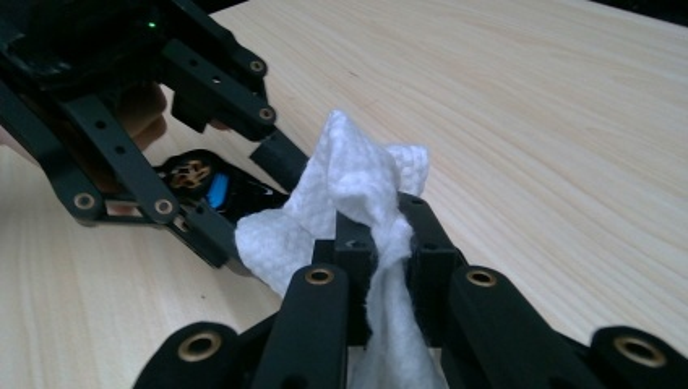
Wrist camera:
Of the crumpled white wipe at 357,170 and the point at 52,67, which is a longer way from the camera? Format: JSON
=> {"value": "point at 52,67"}
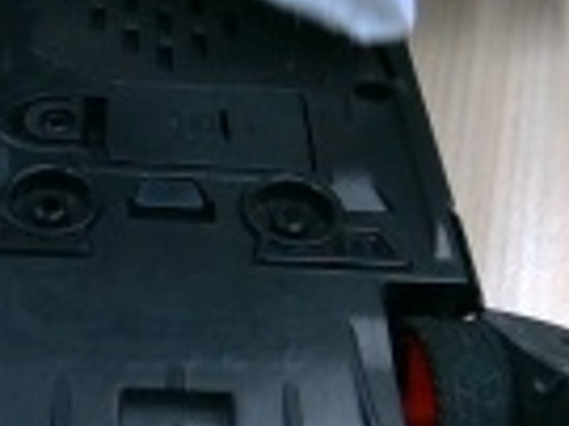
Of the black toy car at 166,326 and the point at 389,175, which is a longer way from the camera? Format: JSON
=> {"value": "point at 389,175"}
